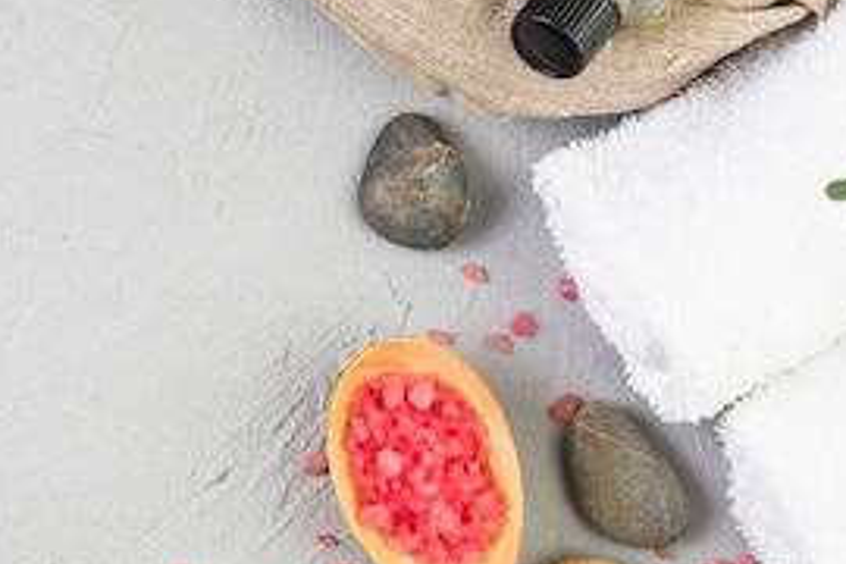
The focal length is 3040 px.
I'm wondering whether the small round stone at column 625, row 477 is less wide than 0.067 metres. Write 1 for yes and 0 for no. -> 1
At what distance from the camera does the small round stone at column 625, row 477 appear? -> That's 844 millimetres.
